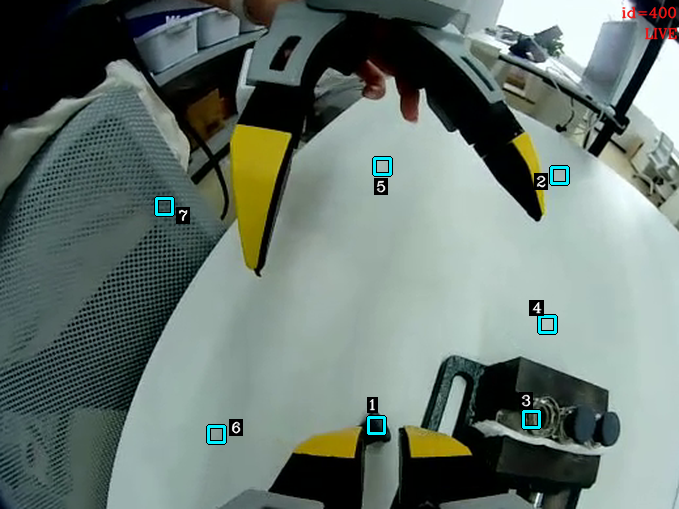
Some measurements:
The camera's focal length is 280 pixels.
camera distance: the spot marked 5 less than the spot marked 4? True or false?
false
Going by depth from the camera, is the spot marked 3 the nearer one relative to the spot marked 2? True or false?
true
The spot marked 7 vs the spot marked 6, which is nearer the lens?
the spot marked 6
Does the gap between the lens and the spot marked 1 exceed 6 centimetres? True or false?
true
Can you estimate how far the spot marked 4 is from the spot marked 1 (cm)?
about 15.2 centimetres
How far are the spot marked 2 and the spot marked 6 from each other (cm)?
about 46.1 centimetres
